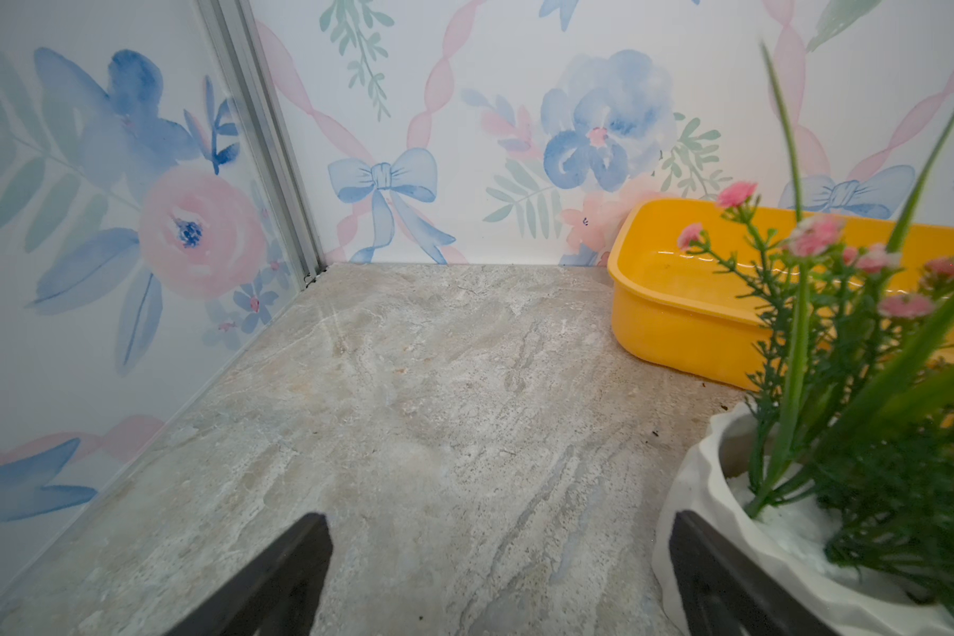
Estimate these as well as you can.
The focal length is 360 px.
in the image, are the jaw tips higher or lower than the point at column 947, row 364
lower
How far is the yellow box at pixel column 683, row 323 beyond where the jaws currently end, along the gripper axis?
around 6.7 in
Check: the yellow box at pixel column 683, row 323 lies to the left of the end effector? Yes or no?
no
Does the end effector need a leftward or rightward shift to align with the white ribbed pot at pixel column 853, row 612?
right
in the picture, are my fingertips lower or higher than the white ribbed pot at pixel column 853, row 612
higher
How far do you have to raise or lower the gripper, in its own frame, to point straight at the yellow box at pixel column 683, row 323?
down by 1.1 in
